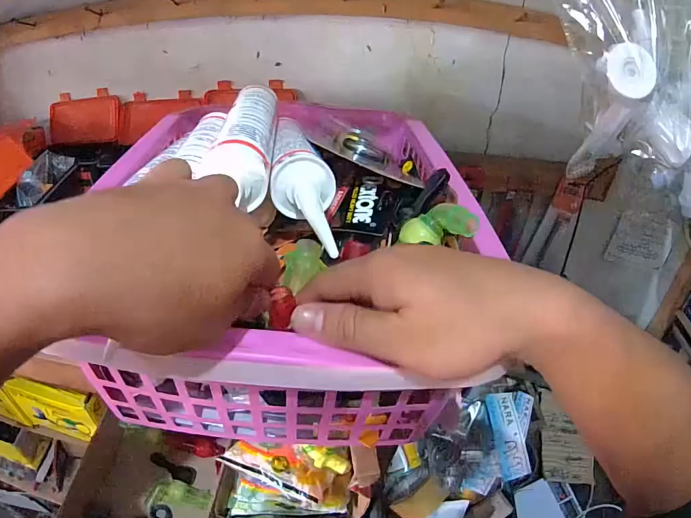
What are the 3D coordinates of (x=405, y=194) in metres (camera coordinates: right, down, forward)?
(0.055, -0.057, 0.370)

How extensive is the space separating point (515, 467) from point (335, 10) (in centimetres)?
73.3

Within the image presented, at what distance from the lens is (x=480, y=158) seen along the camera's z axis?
0.703m

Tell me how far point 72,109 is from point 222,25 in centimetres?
31.2

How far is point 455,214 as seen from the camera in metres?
0.298

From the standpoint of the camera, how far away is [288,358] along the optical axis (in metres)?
0.181

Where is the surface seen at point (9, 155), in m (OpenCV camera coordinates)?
(-0.499, -0.148, 0.458)

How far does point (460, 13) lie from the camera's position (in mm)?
511

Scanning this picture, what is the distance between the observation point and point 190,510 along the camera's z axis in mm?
457

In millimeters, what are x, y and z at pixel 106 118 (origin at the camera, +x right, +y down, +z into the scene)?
(-394, -233, 581)

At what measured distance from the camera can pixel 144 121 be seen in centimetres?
59.4

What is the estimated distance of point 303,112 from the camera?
50.2cm

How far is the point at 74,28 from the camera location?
0.473 m

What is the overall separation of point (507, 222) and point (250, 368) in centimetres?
63.6

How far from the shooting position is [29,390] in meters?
0.419
